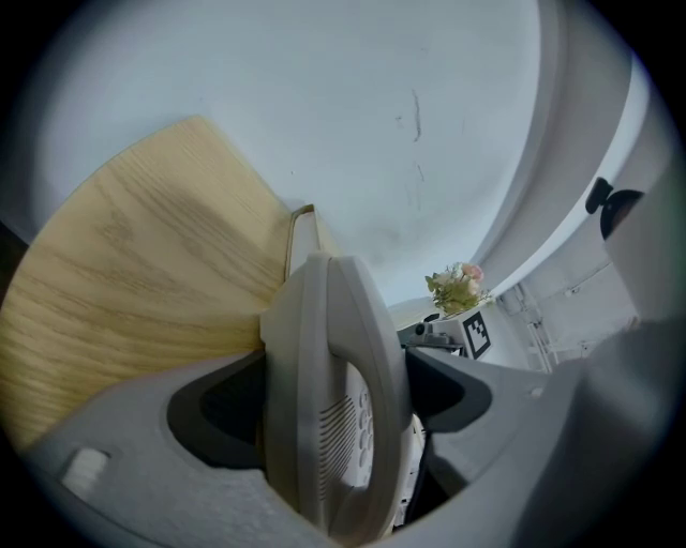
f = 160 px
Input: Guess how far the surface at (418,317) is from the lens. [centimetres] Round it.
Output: 41
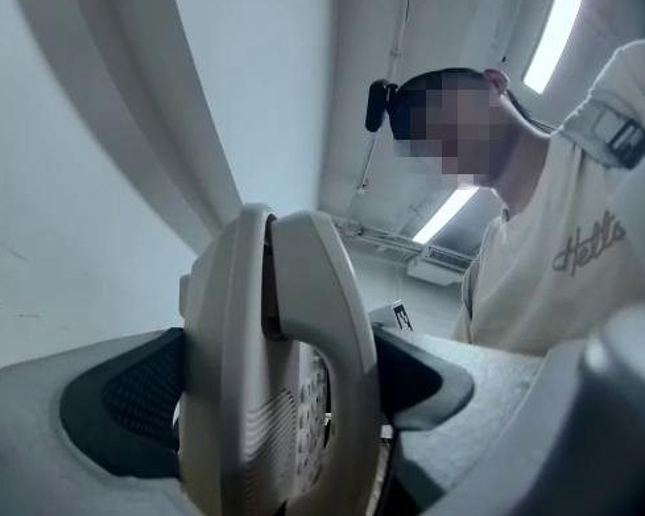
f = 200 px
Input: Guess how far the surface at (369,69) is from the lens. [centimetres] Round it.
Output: 128
